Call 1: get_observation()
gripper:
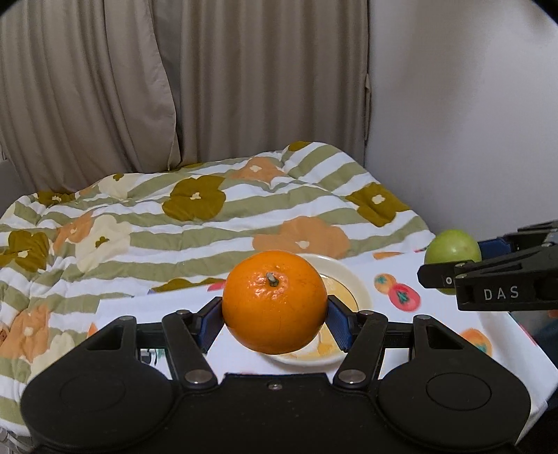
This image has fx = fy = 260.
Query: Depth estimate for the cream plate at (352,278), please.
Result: 40.3 centimeters
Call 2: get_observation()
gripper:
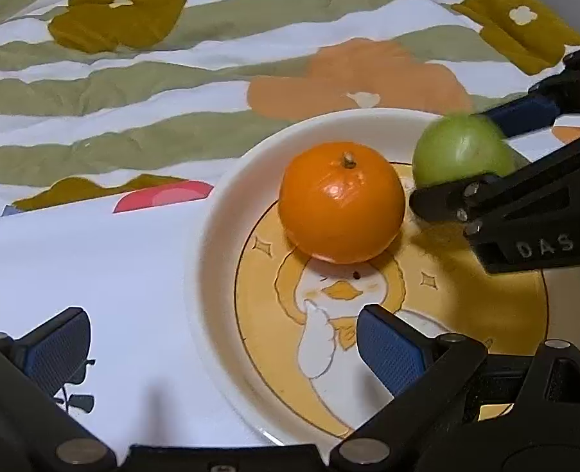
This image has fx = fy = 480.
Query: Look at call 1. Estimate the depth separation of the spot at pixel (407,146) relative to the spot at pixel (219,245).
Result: 27.5 centimeters
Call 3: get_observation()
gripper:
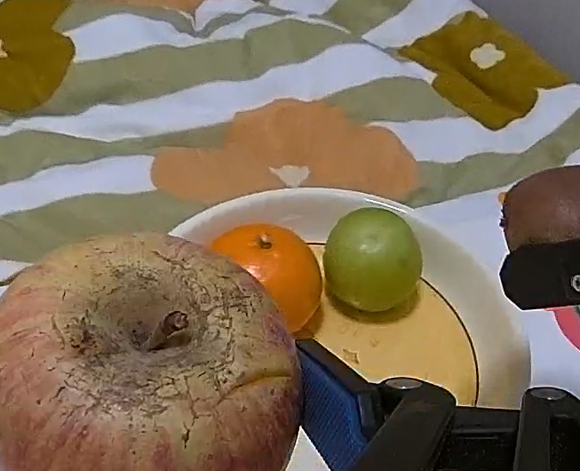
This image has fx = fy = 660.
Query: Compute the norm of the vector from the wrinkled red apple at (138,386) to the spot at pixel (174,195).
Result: 57.3 centimeters
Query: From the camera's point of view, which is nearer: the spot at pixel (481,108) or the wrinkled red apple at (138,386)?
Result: The wrinkled red apple at (138,386)
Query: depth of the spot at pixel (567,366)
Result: 34.3 centimeters
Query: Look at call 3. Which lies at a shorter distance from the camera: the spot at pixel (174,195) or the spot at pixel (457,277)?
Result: The spot at pixel (457,277)
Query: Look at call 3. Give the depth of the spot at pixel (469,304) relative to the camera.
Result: 34.6 centimeters
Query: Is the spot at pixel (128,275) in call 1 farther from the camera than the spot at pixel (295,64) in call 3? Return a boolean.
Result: False
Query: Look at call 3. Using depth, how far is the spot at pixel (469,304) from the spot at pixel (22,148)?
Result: 57.3 centimeters
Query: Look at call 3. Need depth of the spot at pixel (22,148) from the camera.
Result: 72.4 centimeters
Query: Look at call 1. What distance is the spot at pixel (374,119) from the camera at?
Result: 125.1 centimeters
